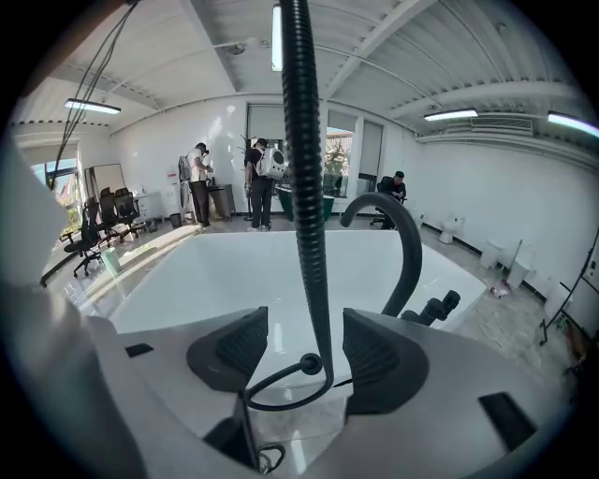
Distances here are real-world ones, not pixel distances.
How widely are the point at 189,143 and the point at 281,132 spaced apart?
6.856 feet

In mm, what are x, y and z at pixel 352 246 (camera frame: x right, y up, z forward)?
(332, -35, 919)

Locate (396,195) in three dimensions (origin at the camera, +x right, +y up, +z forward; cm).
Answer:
(184.4, 89.9, 242.3)

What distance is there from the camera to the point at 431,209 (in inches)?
120.44

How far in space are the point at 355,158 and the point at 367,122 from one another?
1.103 metres

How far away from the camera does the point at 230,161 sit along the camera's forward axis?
8.619ft

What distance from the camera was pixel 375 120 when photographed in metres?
2.676

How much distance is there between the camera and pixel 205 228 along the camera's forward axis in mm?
2414

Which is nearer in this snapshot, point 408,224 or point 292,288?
point 408,224

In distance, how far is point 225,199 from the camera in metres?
2.654

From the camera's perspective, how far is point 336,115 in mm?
2609

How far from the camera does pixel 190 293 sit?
0.606 m

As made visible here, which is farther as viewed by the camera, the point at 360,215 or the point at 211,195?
the point at 360,215

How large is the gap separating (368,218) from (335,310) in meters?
3.230

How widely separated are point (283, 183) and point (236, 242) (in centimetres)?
288.1

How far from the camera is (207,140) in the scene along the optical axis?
231.2 centimetres

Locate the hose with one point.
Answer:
[308, 187]

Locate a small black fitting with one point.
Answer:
[310, 363]

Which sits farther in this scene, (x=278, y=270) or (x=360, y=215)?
(x=360, y=215)
